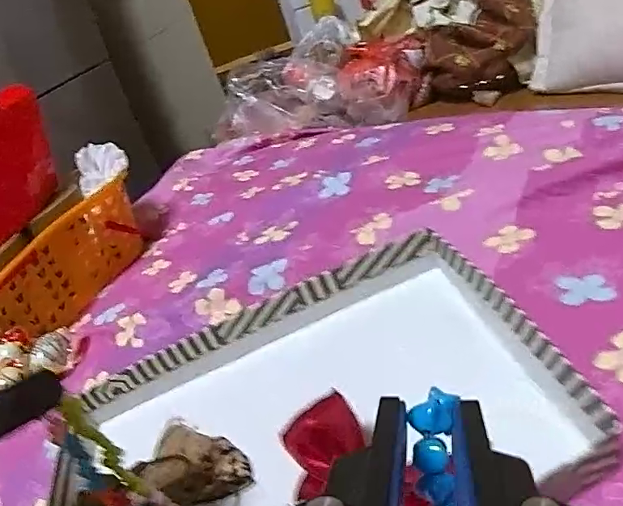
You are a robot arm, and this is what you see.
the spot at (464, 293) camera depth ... 33.8 cm
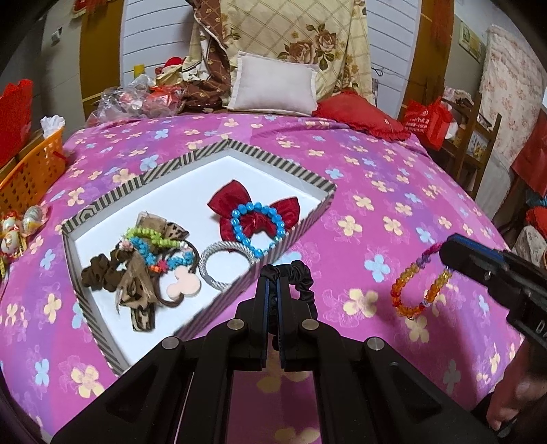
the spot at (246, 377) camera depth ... 14.1 cm
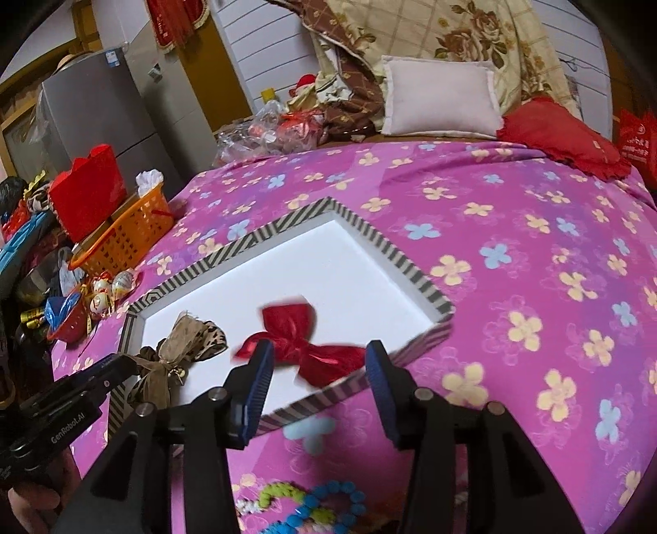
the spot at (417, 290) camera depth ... 19.4 cm
